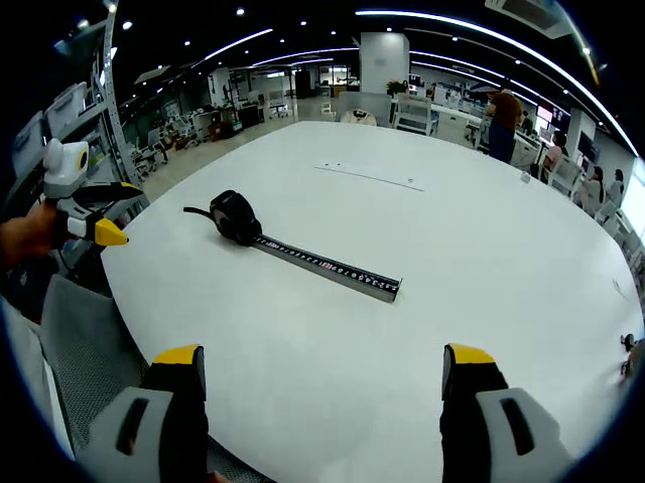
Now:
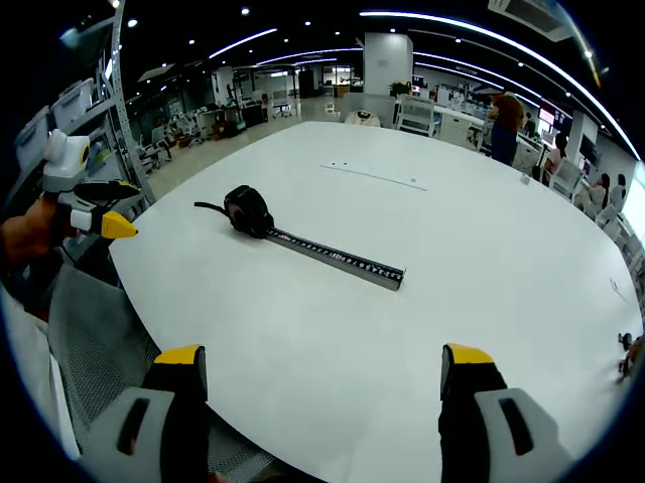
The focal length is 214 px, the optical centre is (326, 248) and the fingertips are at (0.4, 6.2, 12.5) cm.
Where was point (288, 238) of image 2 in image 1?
[276, 246]
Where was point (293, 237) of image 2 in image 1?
[282, 245]
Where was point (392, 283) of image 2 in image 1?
[387, 295]
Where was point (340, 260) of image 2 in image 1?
[330, 269]
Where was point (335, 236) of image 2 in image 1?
[326, 243]
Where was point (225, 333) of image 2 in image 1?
[217, 340]
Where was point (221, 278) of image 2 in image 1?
[207, 288]
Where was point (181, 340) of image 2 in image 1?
[178, 343]
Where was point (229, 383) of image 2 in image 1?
[224, 393]
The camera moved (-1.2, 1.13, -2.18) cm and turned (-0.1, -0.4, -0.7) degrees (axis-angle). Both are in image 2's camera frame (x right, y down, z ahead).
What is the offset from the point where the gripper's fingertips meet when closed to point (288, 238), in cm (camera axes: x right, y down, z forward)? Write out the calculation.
Same point in image 1: (276, 246)
Lens distortion: small
With the camera's turn undone = (276, 246) rotated by (0.1, 0.4, 0.7) degrees = (278, 245)
Shift in x = 278 - 288 = -10 px
Pixels from centre = 278 - 326 = -48 px
Depth = (focal length * move right - pixels from centre * move ahead) / shift = (214 * (-1.2) - (-48) * (-2.18)) / (-10) = (-256.8 - 104.64) / (-10) = -361.44 / (-10) = 36.1 cm
Right of the camera = (x - centre x) * depth / focal length = (288 - 326) * 36.1 / 214 = -6.4 cm
Down from the camera = (y - centre y) * depth / focal length = (238 - 248) * 36.1 / 214 = -1.7 cm
Offset = (right, down, depth) - fingertips = (-6.4, -1.7, 36.1) - (0.4, 6.2, 12.5) = (-6.8, -7.9, 23.6) cm
If I closed now, would that point be between the fingertips? no
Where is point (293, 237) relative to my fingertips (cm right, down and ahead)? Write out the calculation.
Same point in image 1: (282, 245)
Lens distortion: small
With the camera's turn undone = (282, 245) rotated by (0.1, 0.4, 0.7) degrees = (284, 244)
Shift in x = 284 - 293 = -9 px, too small to triangulate
Depth ~ 35.7 cm
Right of the camera = (x - centre x) * depth / focal length = (293 - 326) * 35.7 / 214 = -5.5 cm
Down from the camera = (y - centre y) * depth / focal length = (237 - 248) * 35.7 / 214 = -1.8 cm
Offset = (right, down, depth) - fingertips = (-5.5, -1.8, 35.7) - (0.4, 6.2, 12.5) = (-5.9, -8.0, 23.2) cm
If I closed now, would that point be between the fingertips? no
